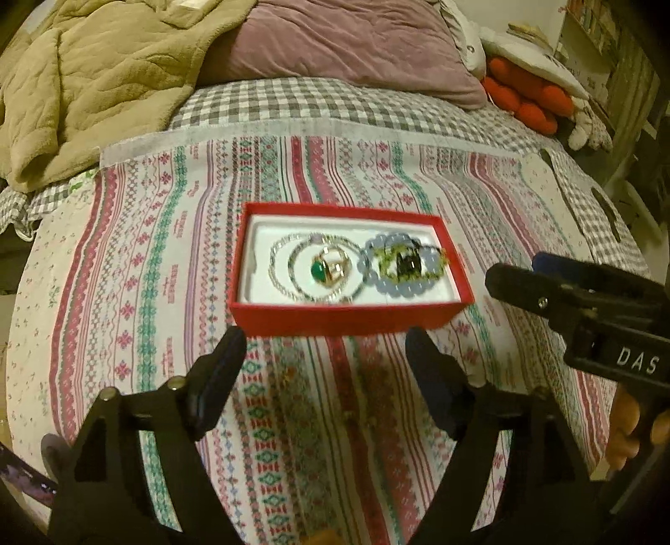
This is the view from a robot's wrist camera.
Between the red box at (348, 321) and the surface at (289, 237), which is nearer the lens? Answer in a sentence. The closer one is the red box at (348, 321).
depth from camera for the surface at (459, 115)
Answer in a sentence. The camera is 472 mm from the surface at (459, 115).
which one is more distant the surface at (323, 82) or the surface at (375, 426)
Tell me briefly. The surface at (323, 82).
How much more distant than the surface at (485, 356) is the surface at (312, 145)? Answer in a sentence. My estimate is 127 mm.
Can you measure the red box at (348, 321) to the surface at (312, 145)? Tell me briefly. Roughly 257 mm.
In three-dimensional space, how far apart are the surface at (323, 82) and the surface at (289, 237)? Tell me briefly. approx 404 mm
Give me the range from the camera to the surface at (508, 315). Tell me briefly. Looks like 230 mm.
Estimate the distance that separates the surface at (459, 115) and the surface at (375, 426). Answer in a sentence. I get 628 mm.
